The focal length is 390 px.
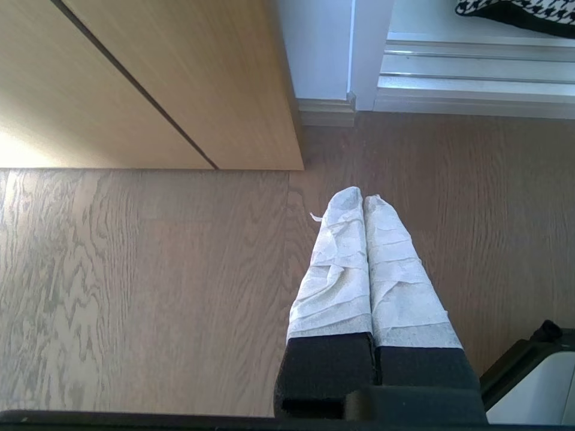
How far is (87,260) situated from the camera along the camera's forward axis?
756 millimetres

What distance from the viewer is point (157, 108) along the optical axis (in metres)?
0.509

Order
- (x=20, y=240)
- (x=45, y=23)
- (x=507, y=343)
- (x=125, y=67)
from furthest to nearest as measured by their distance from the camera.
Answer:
(x=20, y=240) → (x=507, y=343) → (x=125, y=67) → (x=45, y=23)

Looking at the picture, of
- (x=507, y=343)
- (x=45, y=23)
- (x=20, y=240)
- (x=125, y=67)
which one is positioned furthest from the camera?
(x=20, y=240)

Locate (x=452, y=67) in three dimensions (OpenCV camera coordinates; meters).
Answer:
(0.299, -0.269, 0.687)

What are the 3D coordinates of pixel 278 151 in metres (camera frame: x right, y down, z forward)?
(-0.013, -0.104, 0.645)

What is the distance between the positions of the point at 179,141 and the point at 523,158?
24.66 inches

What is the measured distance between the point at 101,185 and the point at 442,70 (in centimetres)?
67.3

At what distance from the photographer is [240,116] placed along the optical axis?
0.517 m

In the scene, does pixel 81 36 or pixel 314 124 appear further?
pixel 314 124

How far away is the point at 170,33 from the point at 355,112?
475 mm

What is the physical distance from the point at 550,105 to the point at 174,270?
0.761m

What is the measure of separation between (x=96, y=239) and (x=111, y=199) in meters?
0.080

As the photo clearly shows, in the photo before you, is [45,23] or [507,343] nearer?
[45,23]

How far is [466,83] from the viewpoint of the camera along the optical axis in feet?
2.228

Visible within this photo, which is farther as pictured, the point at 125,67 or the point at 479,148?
the point at 479,148

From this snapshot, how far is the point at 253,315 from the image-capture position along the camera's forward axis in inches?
27.88

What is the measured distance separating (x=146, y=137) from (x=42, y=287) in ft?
1.245

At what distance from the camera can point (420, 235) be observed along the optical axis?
2.325 ft

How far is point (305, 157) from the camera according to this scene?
718mm

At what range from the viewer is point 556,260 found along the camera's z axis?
67.5cm

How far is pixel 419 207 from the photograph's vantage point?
721 mm

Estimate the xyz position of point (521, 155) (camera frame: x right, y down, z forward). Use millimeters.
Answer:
(452, -117, 720)
